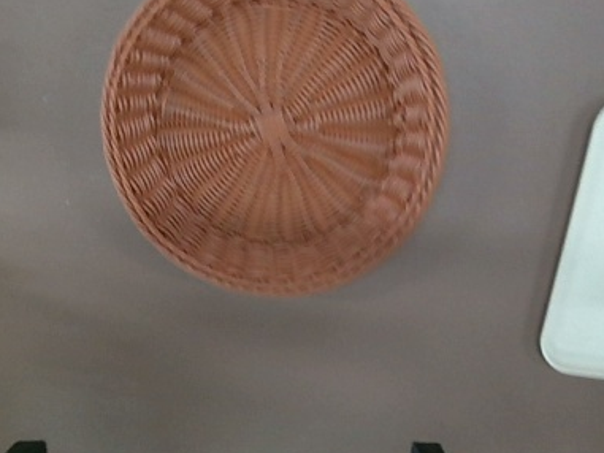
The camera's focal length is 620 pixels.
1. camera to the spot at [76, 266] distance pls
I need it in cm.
61.3 centimetres
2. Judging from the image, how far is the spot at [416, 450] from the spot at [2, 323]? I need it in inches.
23.7 inches
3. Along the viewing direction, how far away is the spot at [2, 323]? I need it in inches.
24.8 inches
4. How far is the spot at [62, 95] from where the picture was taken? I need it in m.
0.578 metres
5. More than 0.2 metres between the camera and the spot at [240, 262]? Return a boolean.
true
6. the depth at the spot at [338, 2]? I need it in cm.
52.2 centimetres
